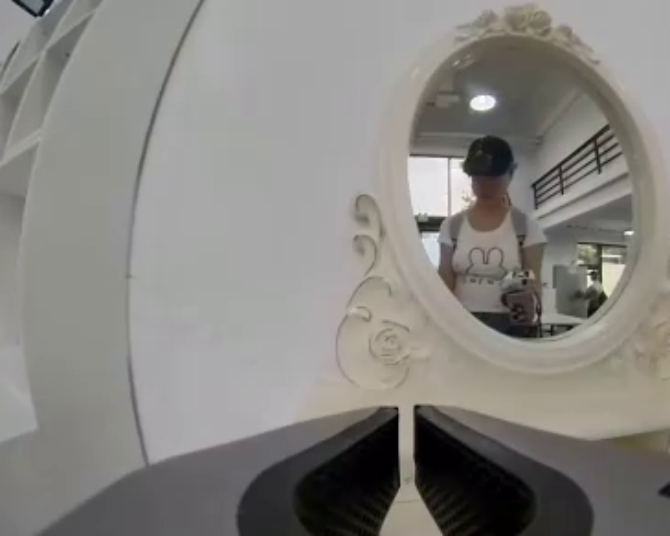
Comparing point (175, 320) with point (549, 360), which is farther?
point (175, 320)

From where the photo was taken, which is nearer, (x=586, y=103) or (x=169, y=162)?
(x=586, y=103)

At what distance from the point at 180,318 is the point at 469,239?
0.580 meters

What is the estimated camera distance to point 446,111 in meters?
0.449

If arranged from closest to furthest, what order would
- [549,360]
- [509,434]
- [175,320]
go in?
[509,434]
[549,360]
[175,320]

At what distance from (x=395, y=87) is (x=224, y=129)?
1.177ft

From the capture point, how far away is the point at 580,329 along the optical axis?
0.337 meters

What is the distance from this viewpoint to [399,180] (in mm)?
405

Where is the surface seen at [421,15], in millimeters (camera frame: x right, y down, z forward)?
(149, -535, 439)

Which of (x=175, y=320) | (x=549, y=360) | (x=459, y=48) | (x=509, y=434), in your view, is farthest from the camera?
(x=175, y=320)

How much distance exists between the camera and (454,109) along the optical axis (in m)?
0.448

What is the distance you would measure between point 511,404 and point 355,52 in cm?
71.0

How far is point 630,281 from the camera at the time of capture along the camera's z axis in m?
0.302

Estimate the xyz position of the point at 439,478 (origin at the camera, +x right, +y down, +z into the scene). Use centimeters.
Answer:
(3.3, 7.6, 8.0)

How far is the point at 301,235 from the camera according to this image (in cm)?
49.0

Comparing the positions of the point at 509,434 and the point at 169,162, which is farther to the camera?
the point at 169,162

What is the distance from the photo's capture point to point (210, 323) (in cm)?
53.8

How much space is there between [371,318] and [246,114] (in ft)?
1.567

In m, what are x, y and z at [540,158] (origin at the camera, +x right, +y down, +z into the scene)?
(0.380, -0.214, 0.409)

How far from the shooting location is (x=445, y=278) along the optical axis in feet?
1.340

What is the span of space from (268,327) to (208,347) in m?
0.146

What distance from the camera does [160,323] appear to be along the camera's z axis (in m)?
0.576

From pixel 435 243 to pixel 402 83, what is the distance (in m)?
0.285
